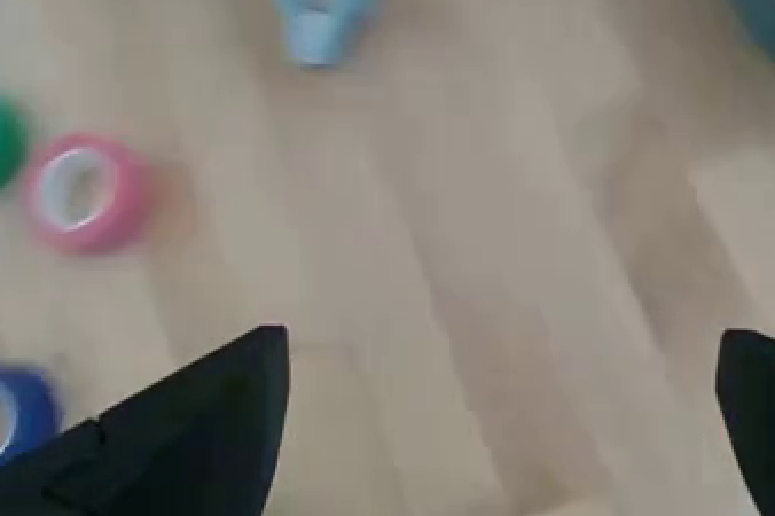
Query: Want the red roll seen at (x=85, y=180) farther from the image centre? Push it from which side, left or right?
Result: right
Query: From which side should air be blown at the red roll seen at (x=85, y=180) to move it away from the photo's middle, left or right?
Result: right
